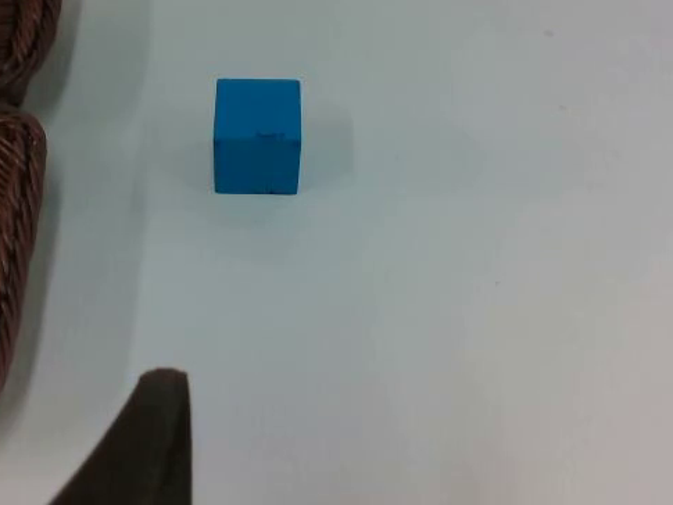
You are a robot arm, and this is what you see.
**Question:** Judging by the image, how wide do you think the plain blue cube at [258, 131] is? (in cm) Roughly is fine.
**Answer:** 5

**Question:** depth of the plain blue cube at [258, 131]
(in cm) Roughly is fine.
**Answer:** 47

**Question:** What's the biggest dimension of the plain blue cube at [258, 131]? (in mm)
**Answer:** 66

